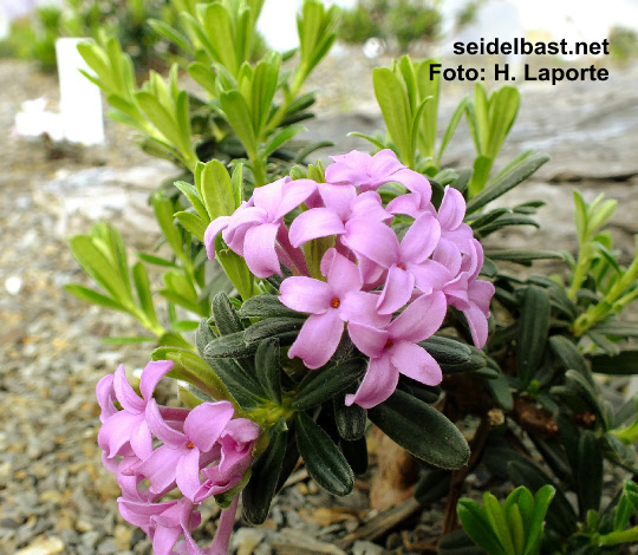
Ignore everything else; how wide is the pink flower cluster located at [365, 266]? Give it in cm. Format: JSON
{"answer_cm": 4}

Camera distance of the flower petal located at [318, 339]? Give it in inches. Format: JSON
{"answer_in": 5}

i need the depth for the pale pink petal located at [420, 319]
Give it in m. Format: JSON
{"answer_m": 0.13}

